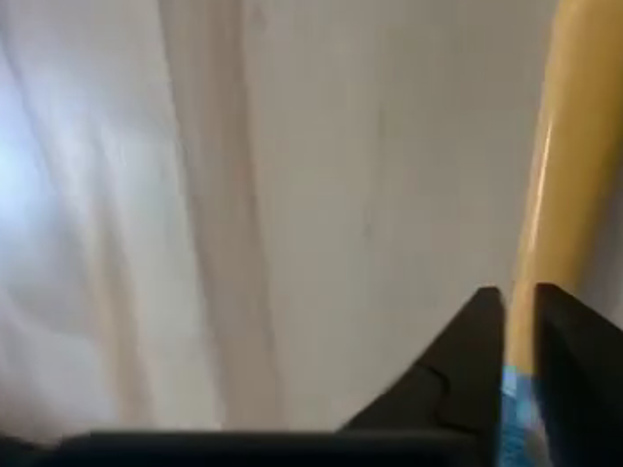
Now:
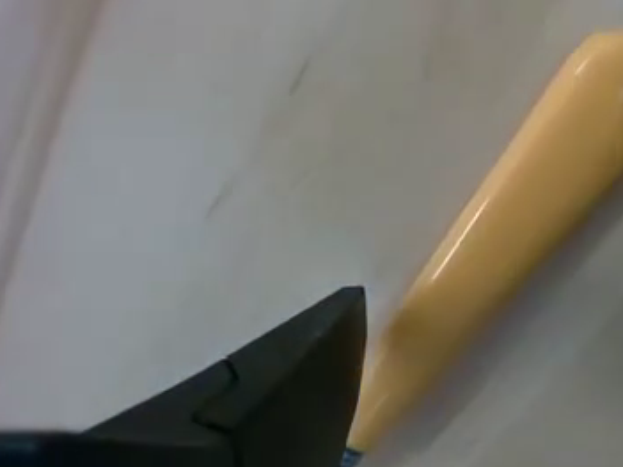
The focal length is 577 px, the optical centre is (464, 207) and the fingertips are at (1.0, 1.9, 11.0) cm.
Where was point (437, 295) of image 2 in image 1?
[544, 239]
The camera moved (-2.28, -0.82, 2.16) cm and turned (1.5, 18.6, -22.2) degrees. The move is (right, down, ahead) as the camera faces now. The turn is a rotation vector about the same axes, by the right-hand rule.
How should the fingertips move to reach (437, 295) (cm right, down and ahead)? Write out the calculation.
Same point in image 1: (544, 239)
Lens distortion: small
With the camera's turn undone = (544, 239) rotated by (-1.5, -18.6, 22.2) degrees = (338, 246)
Parallax in x = 338 - 437 = -99 px
Pixels from centre = 338 - 464 = -126 px
Depth = (focal length * move right - pixels from centre * move ahead) / parallax = (577 * (-2.28) - (-126) * 2.16) / (-99) = (-1315.56 - (-272.16)) / (-99) = -1043.4 / (-99) = 10.5 cm
Right of the camera = (x - centre x) * depth / focal length = (437 - 464) * 10.5 / 577 = -0.5 cm
Down from the camera = (y - centre y) * depth / focal length = (295 - 207) * 10.5 / 577 = 1.6 cm
Offset = (right, down, depth) - fingertips = (-0.5, 1.6, 10.5) - (1.0, 1.9, 11.0) = (-1.5, -0.3, -0.5) cm
Between the fingers? yes
